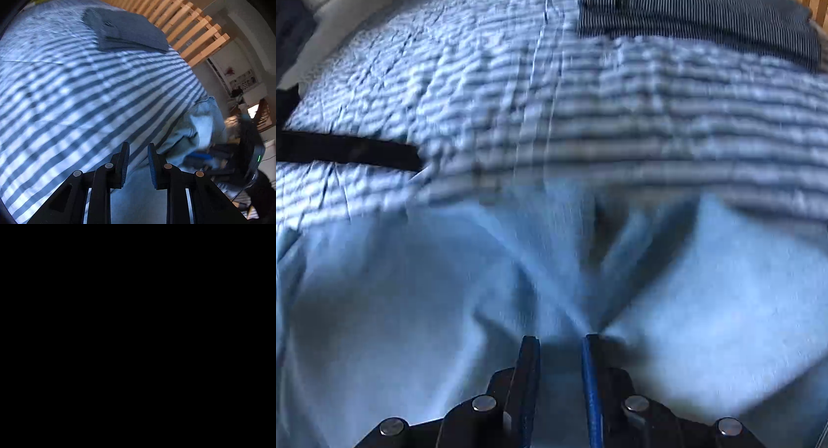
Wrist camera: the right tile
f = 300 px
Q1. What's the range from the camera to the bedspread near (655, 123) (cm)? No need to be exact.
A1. 18

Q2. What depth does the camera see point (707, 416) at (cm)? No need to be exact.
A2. 9

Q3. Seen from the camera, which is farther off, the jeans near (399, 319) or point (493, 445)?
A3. jeans near (399, 319)

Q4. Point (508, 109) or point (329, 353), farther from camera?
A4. point (508, 109)

